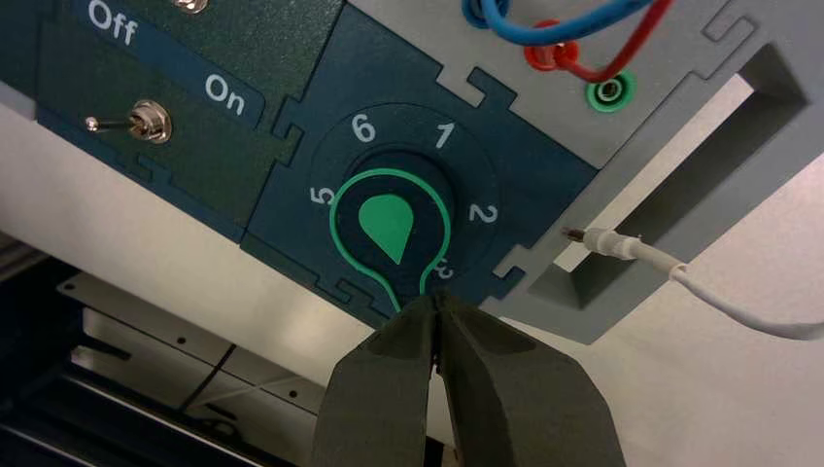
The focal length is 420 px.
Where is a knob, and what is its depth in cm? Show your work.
Pixel: (389, 225)
Opposite edges: (353, 266), (444, 176)
Span in the image = sqrt((444 - 353)^2 + (266 - 176)^2) = 128 px
Actual span: about 4.5 cm
Depth = focal length * actual span / span in the image = 420 * 4.5 / 128 = 14.8 cm
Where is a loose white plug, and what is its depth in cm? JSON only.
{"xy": [606, 241], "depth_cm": 12.2}
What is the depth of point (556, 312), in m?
0.17
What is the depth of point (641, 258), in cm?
11.1
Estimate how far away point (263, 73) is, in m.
0.15
